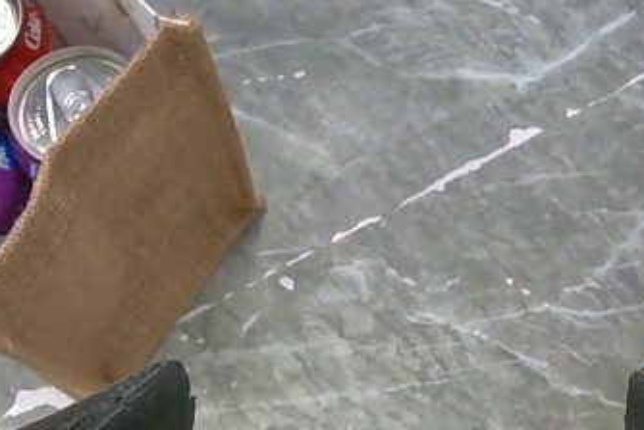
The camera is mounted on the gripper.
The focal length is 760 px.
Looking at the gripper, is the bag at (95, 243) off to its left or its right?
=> Left.
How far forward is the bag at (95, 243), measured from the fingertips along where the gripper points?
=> About 12.4 cm.
